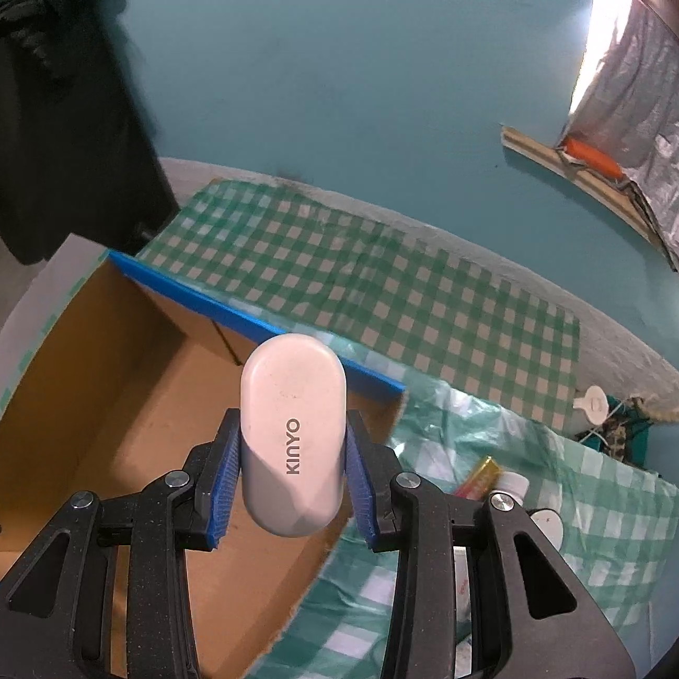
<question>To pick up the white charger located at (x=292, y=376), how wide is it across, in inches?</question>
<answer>1.3 inches.</answer>
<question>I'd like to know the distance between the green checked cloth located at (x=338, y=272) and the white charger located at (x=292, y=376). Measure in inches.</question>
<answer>25.0 inches.</answer>
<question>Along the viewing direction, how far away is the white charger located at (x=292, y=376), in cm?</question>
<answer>10.2 centimeters.</answer>
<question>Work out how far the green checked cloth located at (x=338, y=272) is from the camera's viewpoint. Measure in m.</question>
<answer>0.709 meters.</answer>
